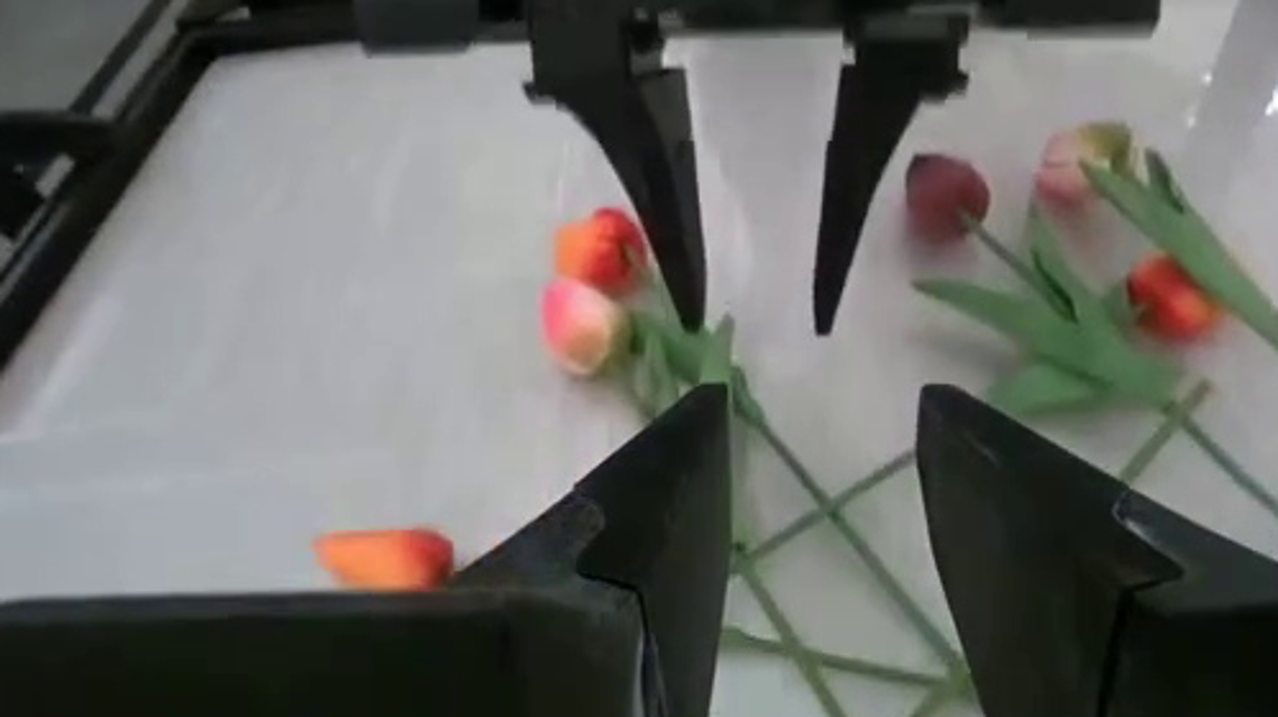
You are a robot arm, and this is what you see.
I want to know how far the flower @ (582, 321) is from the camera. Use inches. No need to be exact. That's 13 inches.
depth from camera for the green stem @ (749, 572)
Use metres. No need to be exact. It's roughly 0.29 metres from the lens.
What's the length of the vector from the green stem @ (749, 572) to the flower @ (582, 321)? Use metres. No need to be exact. Close to 0.12 metres.
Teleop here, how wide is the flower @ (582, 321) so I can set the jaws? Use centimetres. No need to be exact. Just about 4 centimetres.
